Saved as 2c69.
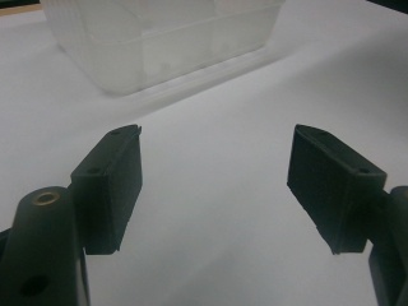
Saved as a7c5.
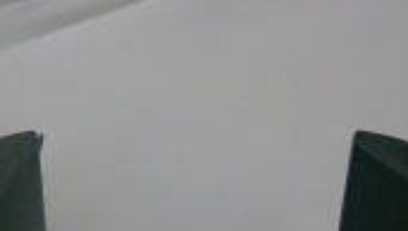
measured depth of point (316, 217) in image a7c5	0.191 m
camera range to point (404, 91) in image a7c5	0.270 m
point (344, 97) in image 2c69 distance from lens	0.284 m
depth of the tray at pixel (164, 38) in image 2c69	0.226 m
